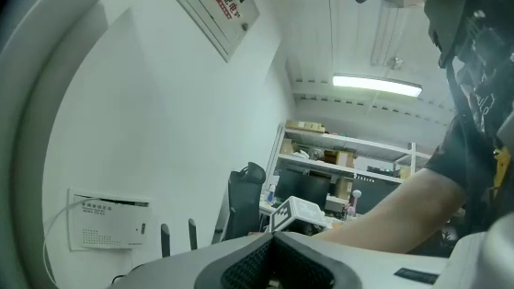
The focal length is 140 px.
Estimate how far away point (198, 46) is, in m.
0.479
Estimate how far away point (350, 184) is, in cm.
173.2
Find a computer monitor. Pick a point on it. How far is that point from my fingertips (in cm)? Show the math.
Where the fingertips would meet: pixel (283, 224), depth ≈ 11.0 cm
Computer monitor: pixel (308, 188), depth ≈ 159.0 cm
Forward = object depth - fingertip depth = 159.0 - 11.0 = 148.0 cm
Right of the fingertips ≈ 39.8 cm
Down from the fingertips ≈ 26.9 cm
Straight-line distance = √(forward² + right² + down²) = √(148.0² + 39.8² + 26.9²) = 155.6 cm
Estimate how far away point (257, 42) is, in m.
0.847
